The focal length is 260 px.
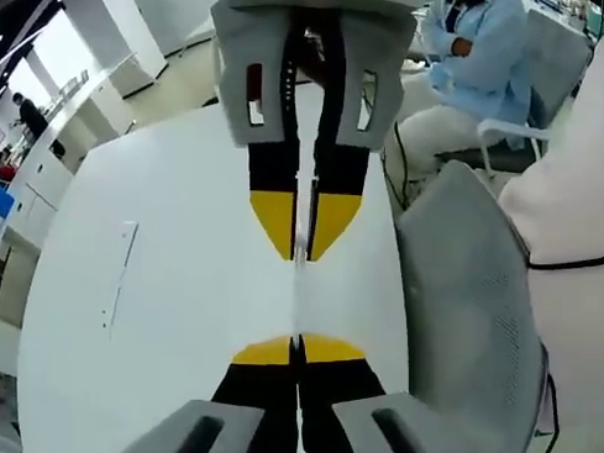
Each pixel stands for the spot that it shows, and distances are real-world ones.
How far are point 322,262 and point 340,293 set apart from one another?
59 mm

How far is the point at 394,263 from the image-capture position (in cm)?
39.1

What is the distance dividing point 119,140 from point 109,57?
3.240 meters

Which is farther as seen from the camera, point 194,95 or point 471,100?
point 194,95

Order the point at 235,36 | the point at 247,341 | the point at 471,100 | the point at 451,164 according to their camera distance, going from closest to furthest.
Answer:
1. the point at 235,36
2. the point at 451,164
3. the point at 247,341
4. the point at 471,100

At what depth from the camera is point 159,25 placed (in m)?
2.974

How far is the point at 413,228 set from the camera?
1.253 ft

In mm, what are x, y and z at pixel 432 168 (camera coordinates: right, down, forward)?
(462, -198, 824)

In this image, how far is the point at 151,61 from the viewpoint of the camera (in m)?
2.891

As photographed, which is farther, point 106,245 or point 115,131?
point 115,131

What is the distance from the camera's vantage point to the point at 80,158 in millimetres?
2311

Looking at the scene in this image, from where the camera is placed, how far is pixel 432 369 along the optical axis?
293 millimetres

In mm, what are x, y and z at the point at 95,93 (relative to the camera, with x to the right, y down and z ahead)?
(-2209, -1402, 1878)

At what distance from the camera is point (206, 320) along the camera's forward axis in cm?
40.3

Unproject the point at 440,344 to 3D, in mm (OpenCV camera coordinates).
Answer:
(190, 164, 297)

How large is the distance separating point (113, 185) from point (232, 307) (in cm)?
61.1

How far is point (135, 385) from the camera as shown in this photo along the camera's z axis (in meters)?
0.352

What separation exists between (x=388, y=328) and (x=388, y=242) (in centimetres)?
14.0

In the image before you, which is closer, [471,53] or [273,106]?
[273,106]

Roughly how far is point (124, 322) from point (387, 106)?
57.7 cm

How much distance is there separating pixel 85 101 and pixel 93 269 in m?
2.599

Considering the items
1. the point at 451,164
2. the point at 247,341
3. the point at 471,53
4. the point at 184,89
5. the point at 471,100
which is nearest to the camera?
the point at 451,164

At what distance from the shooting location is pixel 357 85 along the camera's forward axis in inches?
3.68
